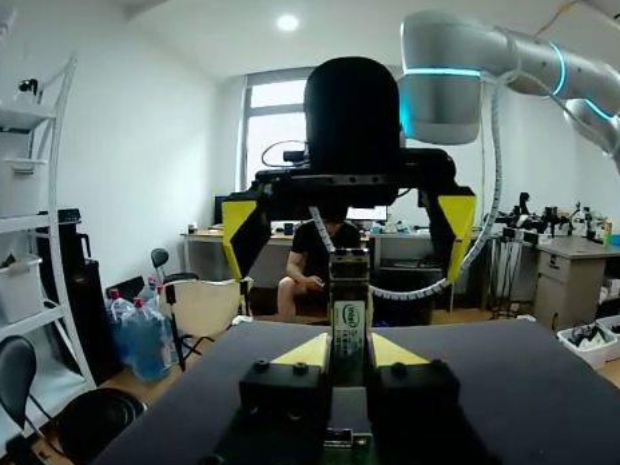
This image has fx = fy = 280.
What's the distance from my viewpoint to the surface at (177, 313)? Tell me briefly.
Somewhere near 1.25 m.
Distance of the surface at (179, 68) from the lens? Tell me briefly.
Roughly 2.34 m from the viewpoint.
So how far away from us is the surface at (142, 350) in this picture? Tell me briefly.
Roughly 1.37 m.
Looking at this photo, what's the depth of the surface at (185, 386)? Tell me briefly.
0.35 m.
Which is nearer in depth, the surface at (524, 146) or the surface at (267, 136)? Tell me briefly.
the surface at (524, 146)
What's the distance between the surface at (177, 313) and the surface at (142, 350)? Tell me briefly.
~0.49 m
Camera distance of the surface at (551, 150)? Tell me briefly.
The camera is 2.14 m from the surface at (551, 150).
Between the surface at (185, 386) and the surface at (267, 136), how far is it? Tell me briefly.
My estimate is 3.19 m.
